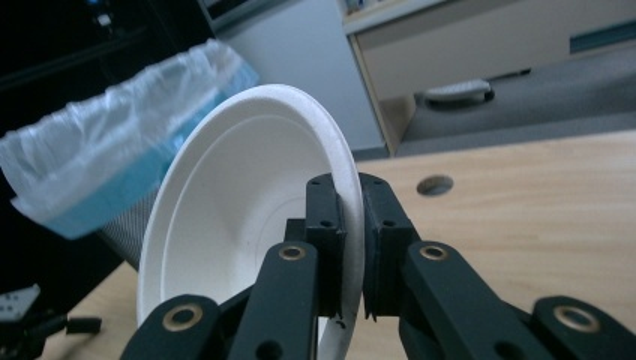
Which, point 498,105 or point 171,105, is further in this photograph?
point 498,105

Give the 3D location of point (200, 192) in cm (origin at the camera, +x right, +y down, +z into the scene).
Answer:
(-7.4, 0.8, 20.5)

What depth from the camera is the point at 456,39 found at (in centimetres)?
132.0

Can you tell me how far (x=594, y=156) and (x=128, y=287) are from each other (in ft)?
2.294

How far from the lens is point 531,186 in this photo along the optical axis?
14.94 inches

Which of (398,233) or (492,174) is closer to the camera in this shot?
(398,233)

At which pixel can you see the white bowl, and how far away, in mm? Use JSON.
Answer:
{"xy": [233, 218], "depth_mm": 204}

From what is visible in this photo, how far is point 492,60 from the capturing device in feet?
4.304

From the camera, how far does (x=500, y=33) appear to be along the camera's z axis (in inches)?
48.99

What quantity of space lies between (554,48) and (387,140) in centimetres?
79.1

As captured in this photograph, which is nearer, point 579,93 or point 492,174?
point 492,174

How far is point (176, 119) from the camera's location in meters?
0.254

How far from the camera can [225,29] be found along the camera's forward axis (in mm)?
1722

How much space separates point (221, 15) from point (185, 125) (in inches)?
65.72

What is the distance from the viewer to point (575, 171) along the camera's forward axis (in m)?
0.372

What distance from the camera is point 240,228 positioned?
20.3 cm

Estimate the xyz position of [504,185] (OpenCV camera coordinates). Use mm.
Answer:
(232, 7, 401)

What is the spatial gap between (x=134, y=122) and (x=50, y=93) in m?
1.350
